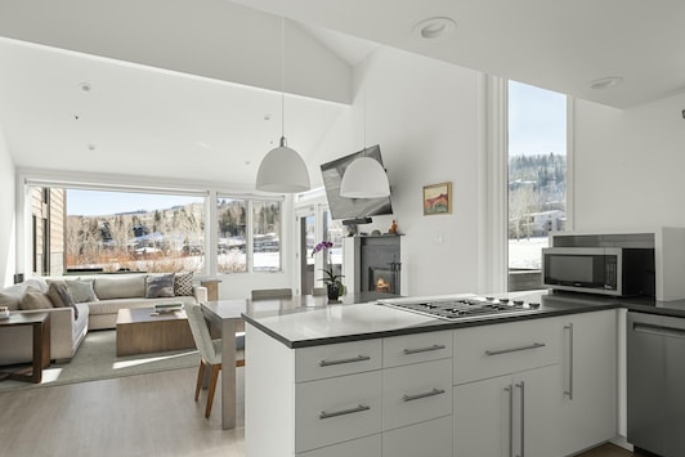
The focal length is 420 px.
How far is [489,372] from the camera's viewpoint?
74.8 inches

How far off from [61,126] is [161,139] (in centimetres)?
125

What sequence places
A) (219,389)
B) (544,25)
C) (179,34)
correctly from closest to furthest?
1. (544,25)
2. (219,389)
3. (179,34)

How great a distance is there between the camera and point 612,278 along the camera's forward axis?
8.41 feet

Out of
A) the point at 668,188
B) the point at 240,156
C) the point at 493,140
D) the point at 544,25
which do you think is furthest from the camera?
the point at 240,156

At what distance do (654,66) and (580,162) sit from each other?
101 centimetres

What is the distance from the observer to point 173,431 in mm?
2560

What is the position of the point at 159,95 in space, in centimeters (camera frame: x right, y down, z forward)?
(-232, -167, 521)

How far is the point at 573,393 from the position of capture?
2208 millimetres

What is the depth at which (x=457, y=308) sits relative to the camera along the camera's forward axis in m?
2.15

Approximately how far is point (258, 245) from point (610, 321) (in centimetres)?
649

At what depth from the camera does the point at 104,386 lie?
11.0ft

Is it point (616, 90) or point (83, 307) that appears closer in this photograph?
point (616, 90)

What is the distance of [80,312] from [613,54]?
18.2 ft

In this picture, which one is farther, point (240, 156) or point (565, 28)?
point (240, 156)

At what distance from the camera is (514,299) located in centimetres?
262

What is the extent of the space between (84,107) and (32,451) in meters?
4.23

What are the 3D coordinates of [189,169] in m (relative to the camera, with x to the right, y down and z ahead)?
(-2.61, -1.01, 7.02)

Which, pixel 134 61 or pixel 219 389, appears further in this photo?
pixel 134 61

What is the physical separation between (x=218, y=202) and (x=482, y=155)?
5.21m

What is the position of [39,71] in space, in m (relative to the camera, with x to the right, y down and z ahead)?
(-3.33, -1.72, 4.48)

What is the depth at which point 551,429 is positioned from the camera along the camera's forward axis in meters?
2.12

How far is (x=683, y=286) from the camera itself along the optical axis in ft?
8.49
